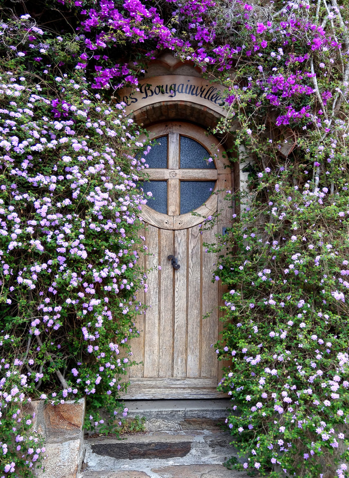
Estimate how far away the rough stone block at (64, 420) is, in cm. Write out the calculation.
Endpoints: (64, 403), (64, 441)
Physical size ≈ 23.7 cm
Apparent size = 441 − 403 = 38 px
Focal length ≈ 350 px
Depth = focal length × physical size ÷ apparent size = 350 × 23.7 ÷ 38 = 218.3 cm
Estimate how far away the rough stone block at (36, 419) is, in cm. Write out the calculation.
Endpoints: (41, 399), (42, 437)
Physical size ≈ 21.7 cm
Apparent size = √((42 − 41)² + (437 − 399)²) = 38 px
Depth = focal length × physical size ÷ apparent size = 350 × 21.7 ÷ 38 = 199.9 cm
